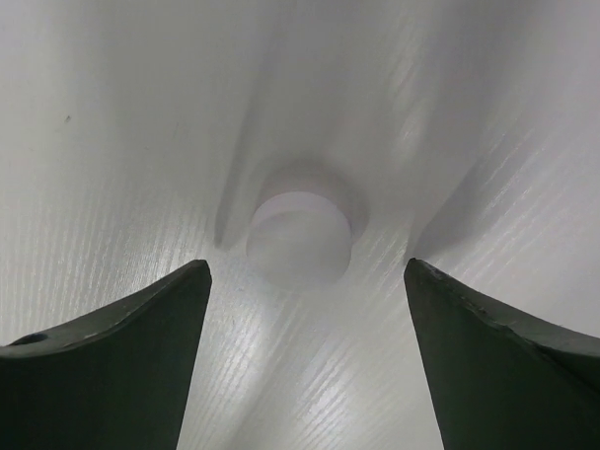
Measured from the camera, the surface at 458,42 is 11.1cm away.
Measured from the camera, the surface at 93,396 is 7.1cm away.
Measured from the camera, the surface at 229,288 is 16.8cm away.
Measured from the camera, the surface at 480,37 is 11.0cm away.
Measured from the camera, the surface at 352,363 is 18.9cm away.
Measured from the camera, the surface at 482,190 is 13.5cm away.
